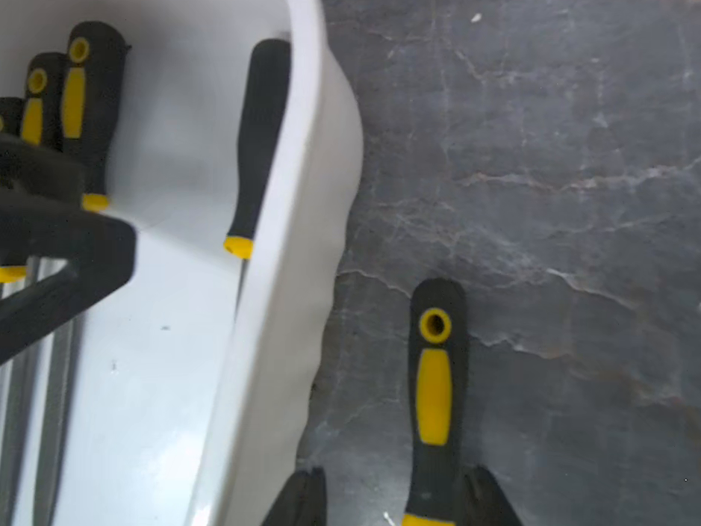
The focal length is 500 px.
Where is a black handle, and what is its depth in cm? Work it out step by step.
Location: (266, 84)
Edges: (240, 257), (274, 39)
Span in pixels = sqrt((274 - 240)**2 + (257 - 39)**2) = 221 px
True span ~ 6.0 cm
Depth = focal length * true span / span in pixels = 500 * 6.0 / 221 = 13.6 cm
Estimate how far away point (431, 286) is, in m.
0.137
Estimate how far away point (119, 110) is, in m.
0.181
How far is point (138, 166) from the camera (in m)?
0.175
